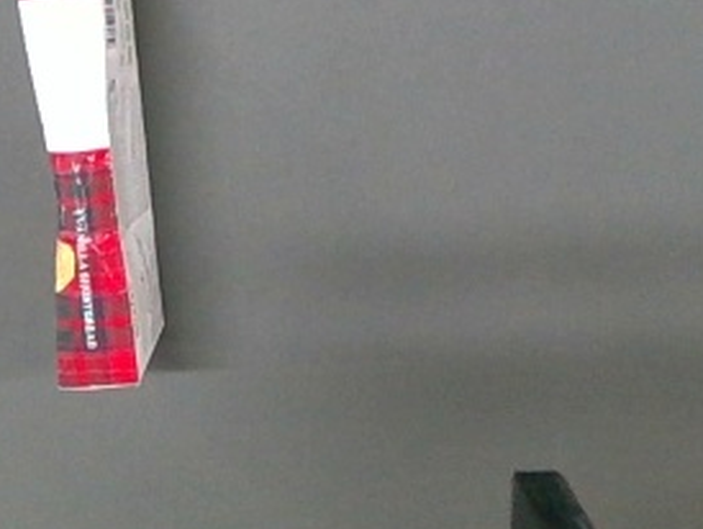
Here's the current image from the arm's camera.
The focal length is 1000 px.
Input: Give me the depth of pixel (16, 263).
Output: 531 mm
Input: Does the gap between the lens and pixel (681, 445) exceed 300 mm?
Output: Yes
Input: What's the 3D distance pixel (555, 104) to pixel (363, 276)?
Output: 137 mm
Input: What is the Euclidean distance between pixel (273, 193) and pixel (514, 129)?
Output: 132 mm
